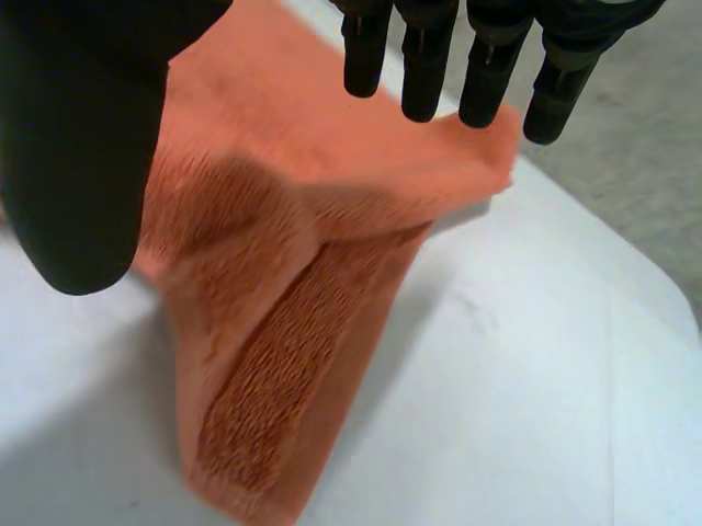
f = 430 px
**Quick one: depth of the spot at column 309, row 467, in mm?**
~144 mm

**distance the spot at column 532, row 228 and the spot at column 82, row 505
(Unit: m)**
~0.387 m

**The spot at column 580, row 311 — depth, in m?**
~0.331 m

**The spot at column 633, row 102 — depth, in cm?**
~49.4 cm

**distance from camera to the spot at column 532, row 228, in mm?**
~399 mm

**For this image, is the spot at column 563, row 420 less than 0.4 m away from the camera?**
yes

